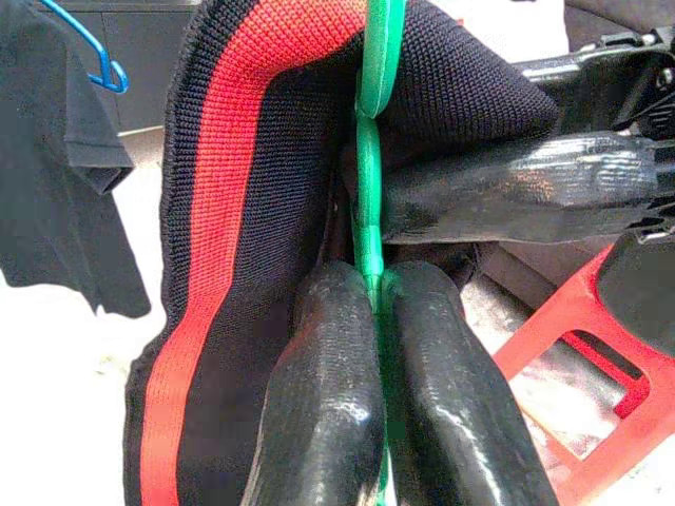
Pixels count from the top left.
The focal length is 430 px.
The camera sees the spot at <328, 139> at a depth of 10.4 cm.
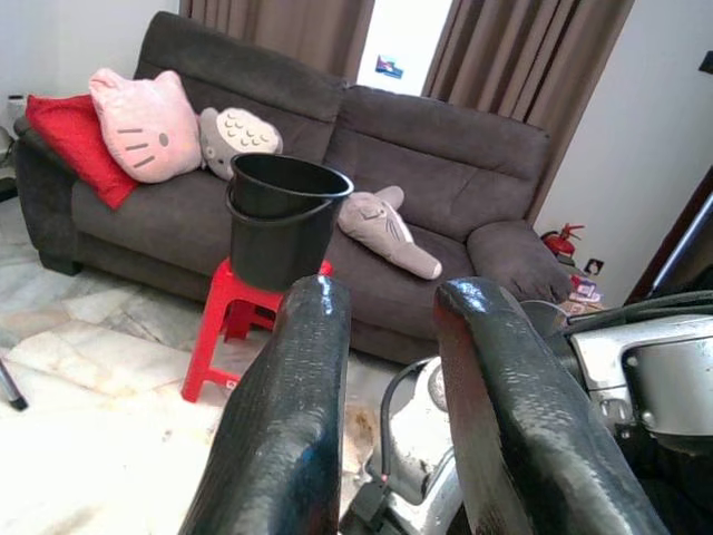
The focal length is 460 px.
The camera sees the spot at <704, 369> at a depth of 25.6 cm.
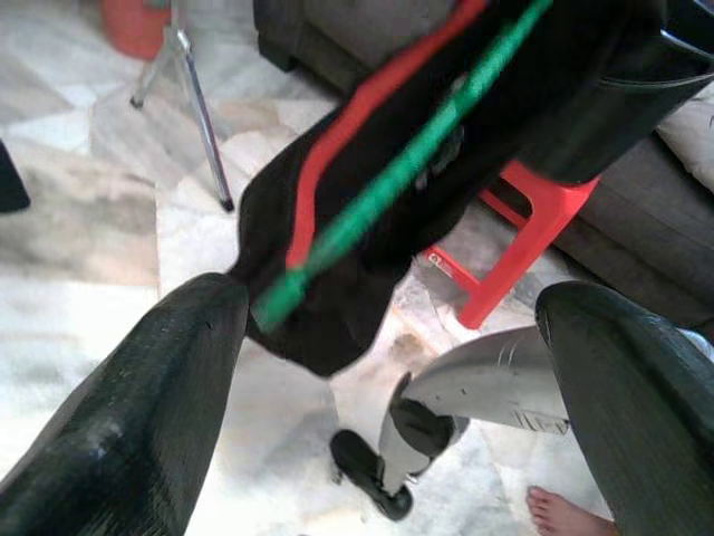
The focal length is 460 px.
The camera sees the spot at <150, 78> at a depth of 108.6 cm.
